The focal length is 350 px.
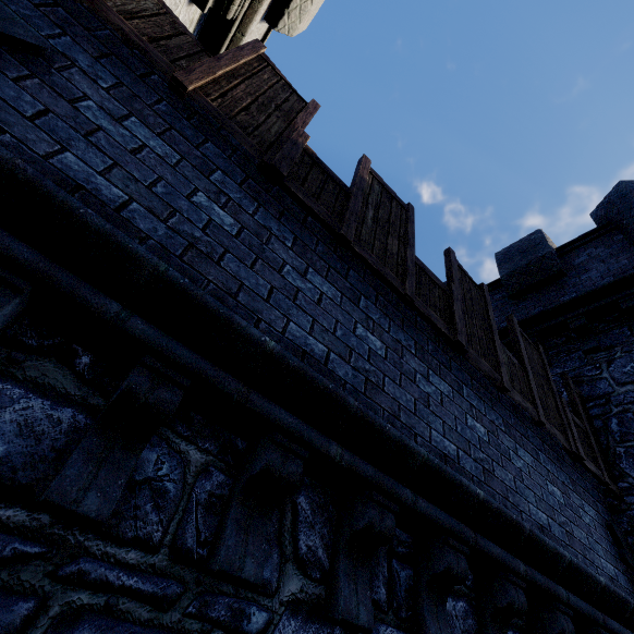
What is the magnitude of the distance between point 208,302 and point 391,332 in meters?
2.22

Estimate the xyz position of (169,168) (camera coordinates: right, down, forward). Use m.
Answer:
(-1.17, -1.17, 2.73)

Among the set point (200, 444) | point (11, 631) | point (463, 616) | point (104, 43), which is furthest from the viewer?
point (463, 616)

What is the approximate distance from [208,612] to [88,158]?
2.93m

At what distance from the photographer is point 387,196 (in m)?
5.05

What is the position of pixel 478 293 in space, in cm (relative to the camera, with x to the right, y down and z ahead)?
(268, -39, 588)

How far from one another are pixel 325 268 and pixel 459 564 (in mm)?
2965

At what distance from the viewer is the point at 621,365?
734cm

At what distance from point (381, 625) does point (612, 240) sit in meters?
9.95

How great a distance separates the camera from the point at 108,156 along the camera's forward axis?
7.83 ft

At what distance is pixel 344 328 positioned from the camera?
10.9 feet

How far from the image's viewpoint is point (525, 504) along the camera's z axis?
415 cm

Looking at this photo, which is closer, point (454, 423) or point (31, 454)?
point (31, 454)

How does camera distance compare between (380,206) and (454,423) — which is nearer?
(454,423)

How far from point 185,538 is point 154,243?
189 centimetres

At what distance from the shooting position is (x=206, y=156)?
10.2 ft

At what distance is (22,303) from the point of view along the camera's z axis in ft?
6.16

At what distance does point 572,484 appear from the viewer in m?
5.47

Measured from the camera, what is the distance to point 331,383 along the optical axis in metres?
2.76

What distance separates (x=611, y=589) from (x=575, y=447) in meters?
1.77

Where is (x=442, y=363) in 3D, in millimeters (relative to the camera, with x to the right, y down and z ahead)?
(1557, 576, 4379)

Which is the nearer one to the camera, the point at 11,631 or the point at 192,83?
the point at 11,631

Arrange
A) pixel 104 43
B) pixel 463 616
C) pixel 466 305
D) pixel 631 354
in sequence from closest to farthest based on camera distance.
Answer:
pixel 104 43 → pixel 463 616 → pixel 466 305 → pixel 631 354
